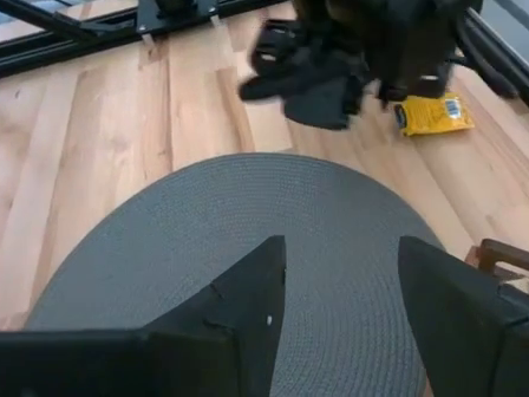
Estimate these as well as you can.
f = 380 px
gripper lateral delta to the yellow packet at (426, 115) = 11.3 centimeters to the right
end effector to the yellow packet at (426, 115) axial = 31.1 centimeters
